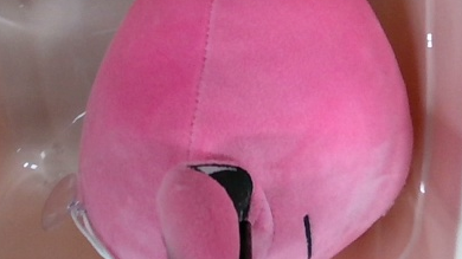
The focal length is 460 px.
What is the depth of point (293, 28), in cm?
18.1
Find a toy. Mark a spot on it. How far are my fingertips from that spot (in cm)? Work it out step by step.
Where the fingertips would meet: pixel (215, 245), depth ≈ 16.4 cm
Toy: pixel (249, 76), depth ≈ 17.1 cm
Ahead = object depth - fingertip depth = 17.1 - 16.4 = 0.7 cm
Right of the fingertips ≈ 1.2 cm
Down from the fingertips ≈ -6.1 cm
Distance = sqrt(ahead^2 + right^2 + down^2) = sqrt(0.7^2 + 1.2^2 + (-6.1)^2) = 6.3 cm
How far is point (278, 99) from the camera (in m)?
0.170
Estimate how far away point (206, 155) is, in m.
0.159
